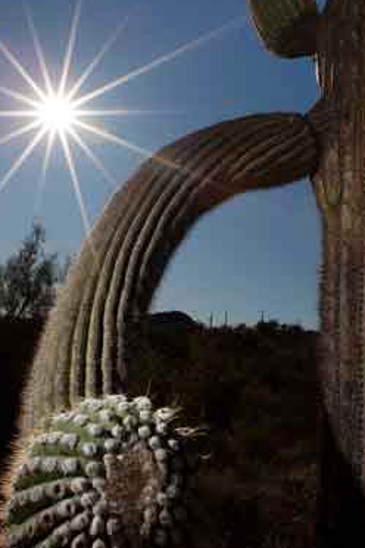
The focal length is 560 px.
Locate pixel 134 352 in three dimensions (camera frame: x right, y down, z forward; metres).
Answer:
(-0.11, 0.18, 1.44)

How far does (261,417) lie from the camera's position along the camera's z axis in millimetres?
12018

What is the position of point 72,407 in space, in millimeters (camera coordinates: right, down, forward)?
(-246, 292, 1355)

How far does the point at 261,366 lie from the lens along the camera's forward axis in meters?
16.3

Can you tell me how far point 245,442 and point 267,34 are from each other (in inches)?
350

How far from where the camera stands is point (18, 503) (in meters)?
1.21

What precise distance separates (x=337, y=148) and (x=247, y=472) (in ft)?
25.6

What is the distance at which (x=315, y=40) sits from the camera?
2380 millimetres

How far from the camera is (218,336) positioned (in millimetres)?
18172

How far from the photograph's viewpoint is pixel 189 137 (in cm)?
182

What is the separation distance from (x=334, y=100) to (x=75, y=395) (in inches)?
57.7

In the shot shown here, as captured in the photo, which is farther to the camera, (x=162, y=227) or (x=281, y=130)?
(x=281, y=130)

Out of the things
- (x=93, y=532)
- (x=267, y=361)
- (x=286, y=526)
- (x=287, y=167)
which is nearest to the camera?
(x=93, y=532)

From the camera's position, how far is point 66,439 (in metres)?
1.15

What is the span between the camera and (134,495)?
1089mm

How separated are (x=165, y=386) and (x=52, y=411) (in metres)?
0.40

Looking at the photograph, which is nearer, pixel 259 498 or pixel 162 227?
pixel 162 227

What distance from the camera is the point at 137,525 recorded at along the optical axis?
1071 millimetres

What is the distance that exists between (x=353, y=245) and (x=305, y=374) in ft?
47.6

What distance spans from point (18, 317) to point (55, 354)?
508 inches

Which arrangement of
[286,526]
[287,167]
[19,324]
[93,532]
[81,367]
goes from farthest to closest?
[19,324] → [286,526] → [287,167] → [81,367] → [93,532]

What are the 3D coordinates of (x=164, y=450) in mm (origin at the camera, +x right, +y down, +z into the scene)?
(-31, 312, 1092)

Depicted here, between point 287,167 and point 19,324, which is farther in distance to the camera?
point 19,324
